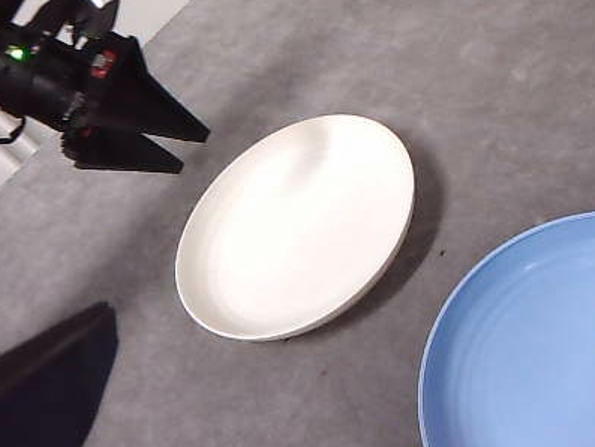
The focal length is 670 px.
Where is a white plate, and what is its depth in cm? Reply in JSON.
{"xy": [296, 225], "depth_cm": 52.3}
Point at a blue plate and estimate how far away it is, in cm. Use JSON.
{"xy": [547, 372], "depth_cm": 36.6}
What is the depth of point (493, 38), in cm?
57.6
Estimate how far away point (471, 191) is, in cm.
47.7
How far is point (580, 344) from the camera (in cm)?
36.8
